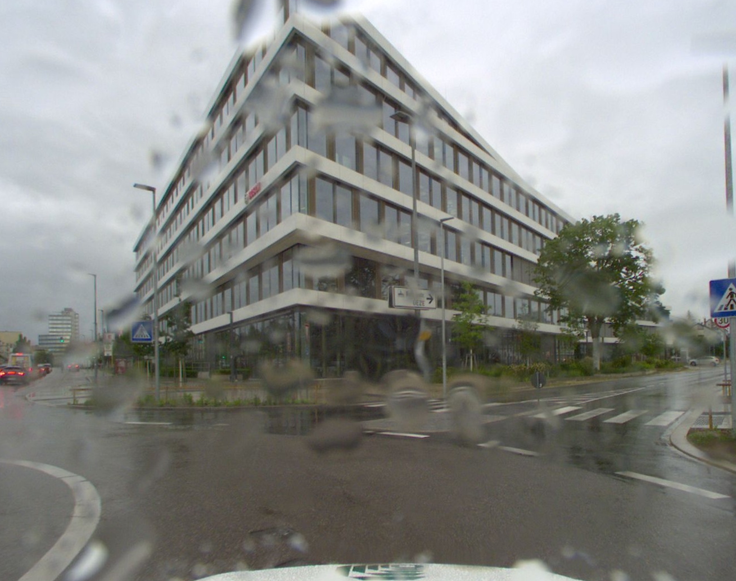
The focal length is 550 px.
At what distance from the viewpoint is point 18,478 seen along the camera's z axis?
6972 millimetres

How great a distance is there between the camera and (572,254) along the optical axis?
4629 centimetres

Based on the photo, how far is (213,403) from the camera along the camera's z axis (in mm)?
19764

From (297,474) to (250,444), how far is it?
323cm

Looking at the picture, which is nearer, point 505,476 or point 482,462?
point 505,476

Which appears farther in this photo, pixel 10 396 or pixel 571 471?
pixel 10 396

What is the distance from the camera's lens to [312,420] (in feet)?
65.3

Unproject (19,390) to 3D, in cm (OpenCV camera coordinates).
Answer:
(-2613, 745, 4063)

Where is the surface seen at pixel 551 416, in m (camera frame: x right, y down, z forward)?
(5.20, 3.51, 15.08)

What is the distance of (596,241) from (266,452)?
4113 cm

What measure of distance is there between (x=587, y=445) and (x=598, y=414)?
681 cm

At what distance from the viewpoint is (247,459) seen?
8175 mm

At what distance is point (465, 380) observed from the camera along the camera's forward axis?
109 ft

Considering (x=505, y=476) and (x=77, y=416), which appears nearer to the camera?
(x=505, y=476)

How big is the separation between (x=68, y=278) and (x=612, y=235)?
129 feet

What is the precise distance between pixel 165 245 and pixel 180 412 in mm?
6223

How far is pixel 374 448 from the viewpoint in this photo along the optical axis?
9.49 meters

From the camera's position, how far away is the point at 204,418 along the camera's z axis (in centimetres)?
2057

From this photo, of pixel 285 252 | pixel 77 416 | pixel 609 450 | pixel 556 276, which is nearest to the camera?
pixel 609 450

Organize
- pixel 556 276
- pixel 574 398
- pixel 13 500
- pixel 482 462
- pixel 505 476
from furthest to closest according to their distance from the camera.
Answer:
1. pixel 556 276
2. pixel 574 398
3. pixel 482 462
4. pixel 505 476
5. pixel 13 500

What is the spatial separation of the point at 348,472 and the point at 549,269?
1750 inches

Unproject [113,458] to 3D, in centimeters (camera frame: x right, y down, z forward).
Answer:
(-917, 597, 1915)

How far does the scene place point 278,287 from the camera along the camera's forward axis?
4112 cm
